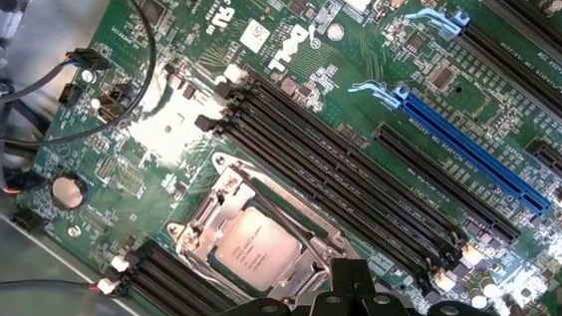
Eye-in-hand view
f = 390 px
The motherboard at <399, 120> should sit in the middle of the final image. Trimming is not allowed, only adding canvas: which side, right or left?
Right.
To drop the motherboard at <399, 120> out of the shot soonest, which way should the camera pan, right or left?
Left.
